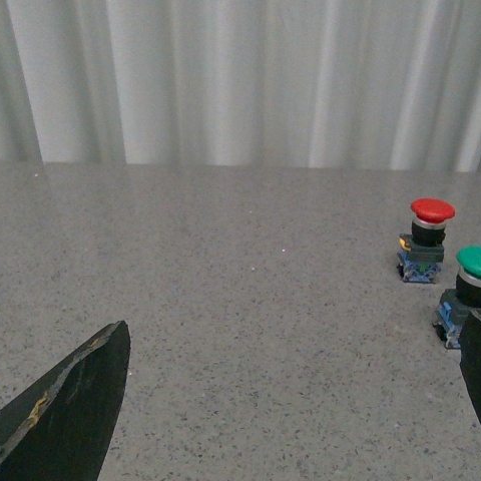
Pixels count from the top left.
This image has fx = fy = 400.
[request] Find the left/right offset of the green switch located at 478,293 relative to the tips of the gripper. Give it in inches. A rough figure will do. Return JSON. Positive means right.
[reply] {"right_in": 6}
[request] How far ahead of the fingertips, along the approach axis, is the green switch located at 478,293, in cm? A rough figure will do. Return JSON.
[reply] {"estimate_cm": 15}
